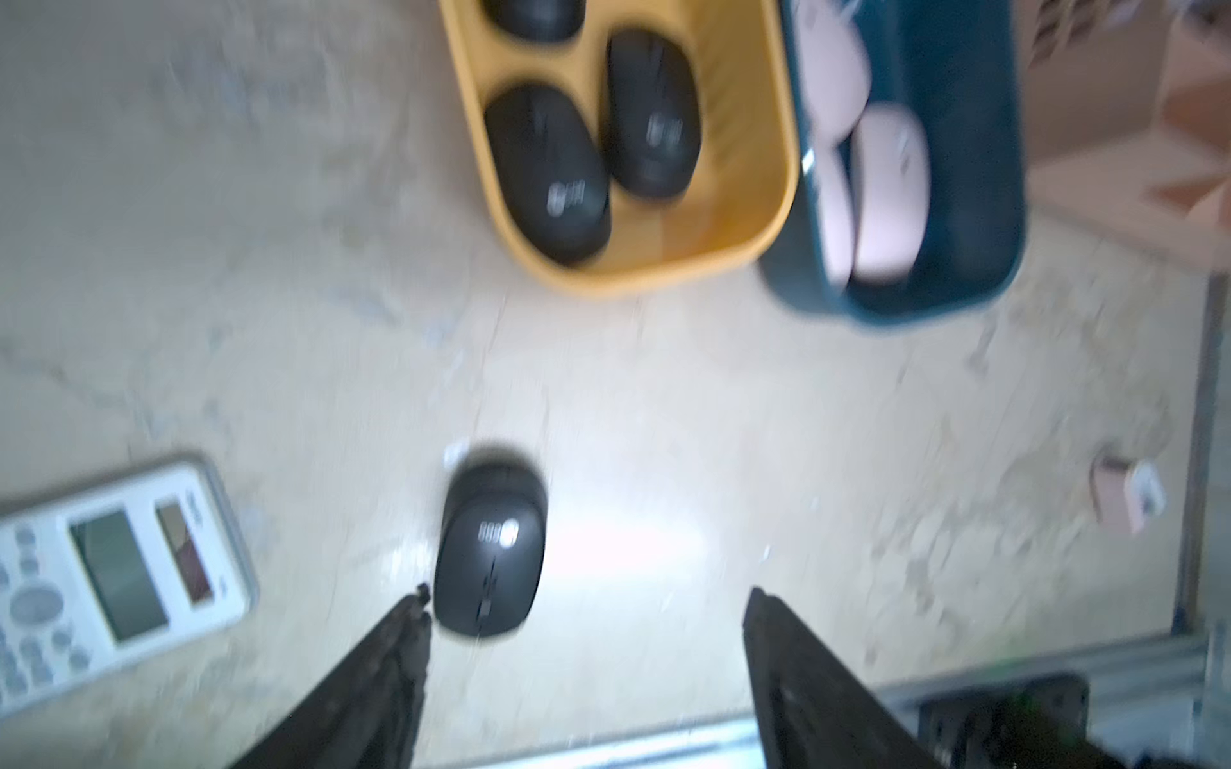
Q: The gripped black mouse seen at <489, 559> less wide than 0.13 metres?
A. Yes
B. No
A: A. Yes
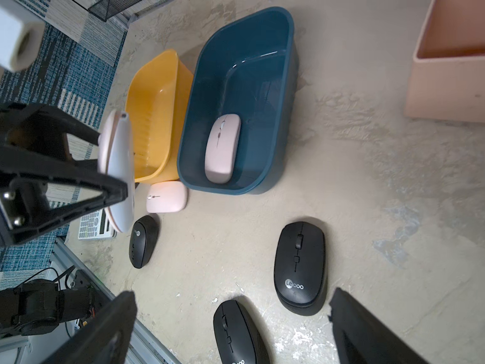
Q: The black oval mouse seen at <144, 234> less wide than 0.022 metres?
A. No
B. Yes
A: A. No
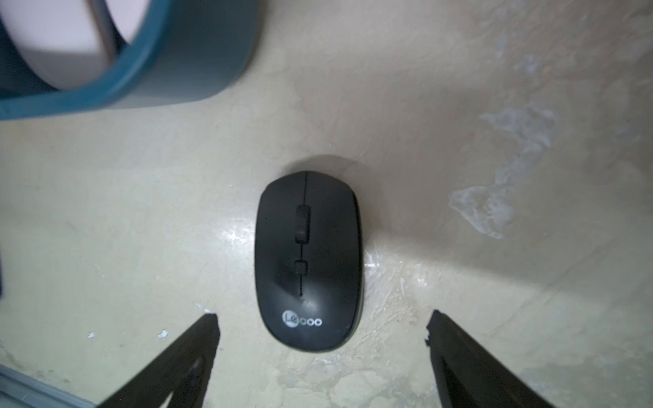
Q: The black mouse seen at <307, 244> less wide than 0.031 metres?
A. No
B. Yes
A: A. No
